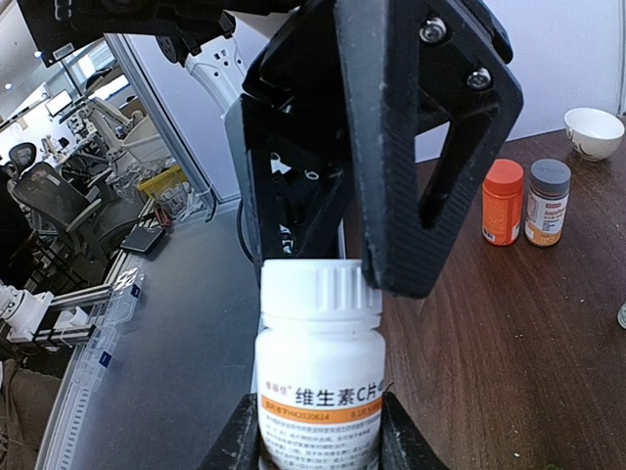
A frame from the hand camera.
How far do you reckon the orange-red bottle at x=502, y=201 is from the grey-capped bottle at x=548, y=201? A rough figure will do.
Roughly 6 centimeters in a straight line.
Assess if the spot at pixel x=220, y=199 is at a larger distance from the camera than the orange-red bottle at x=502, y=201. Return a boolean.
True
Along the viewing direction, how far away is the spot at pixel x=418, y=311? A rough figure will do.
Somewhere near 38 centimeters.
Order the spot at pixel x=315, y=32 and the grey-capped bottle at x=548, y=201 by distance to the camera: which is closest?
The nearer one is the spot at pixel x=315, y=32.
